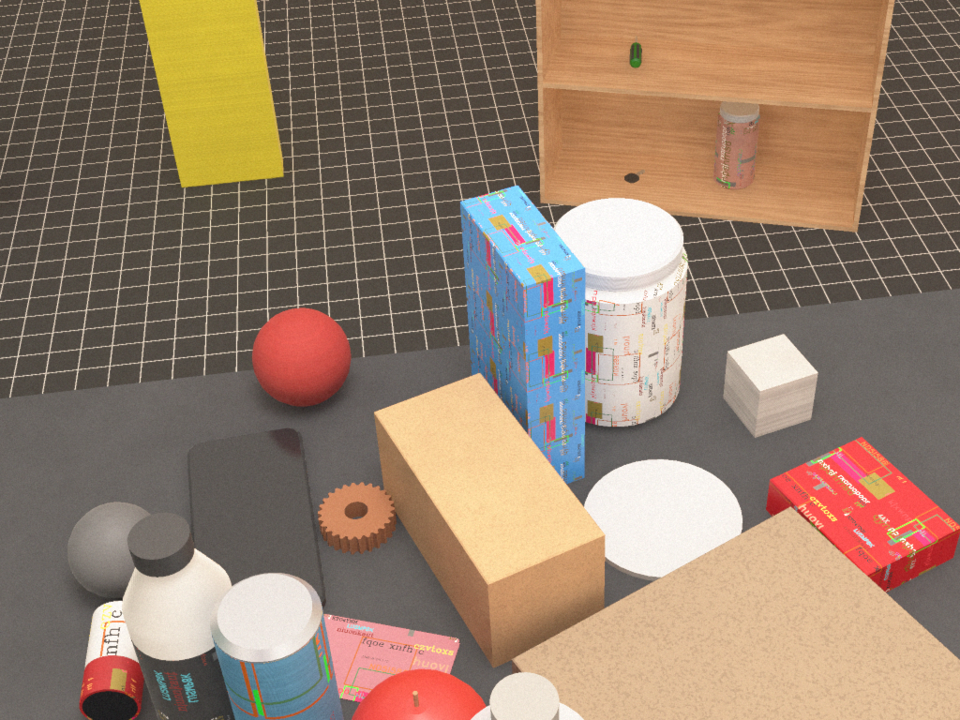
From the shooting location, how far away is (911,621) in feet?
2.494

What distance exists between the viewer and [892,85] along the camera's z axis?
108.00 inches

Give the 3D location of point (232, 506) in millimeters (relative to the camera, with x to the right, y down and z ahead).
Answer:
(-157, 93, 884)

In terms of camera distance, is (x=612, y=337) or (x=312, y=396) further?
(x=312, y=396)

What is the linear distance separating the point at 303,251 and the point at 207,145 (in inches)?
11.62

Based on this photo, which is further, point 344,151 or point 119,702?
point 344,151

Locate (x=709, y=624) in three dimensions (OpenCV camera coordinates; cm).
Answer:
(12.5, 14.5, 76.5)

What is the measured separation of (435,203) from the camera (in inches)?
99.03

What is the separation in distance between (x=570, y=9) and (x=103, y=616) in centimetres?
184.0

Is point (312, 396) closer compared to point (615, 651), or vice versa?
point (615, 651)

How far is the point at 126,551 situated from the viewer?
2.652 feet

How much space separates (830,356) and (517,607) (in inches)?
13.21

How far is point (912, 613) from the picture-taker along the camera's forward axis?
2.646 ft

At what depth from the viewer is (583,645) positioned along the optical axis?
758 mm

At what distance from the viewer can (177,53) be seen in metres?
2.410

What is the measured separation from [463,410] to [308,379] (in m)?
0.130

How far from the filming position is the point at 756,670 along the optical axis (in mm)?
741
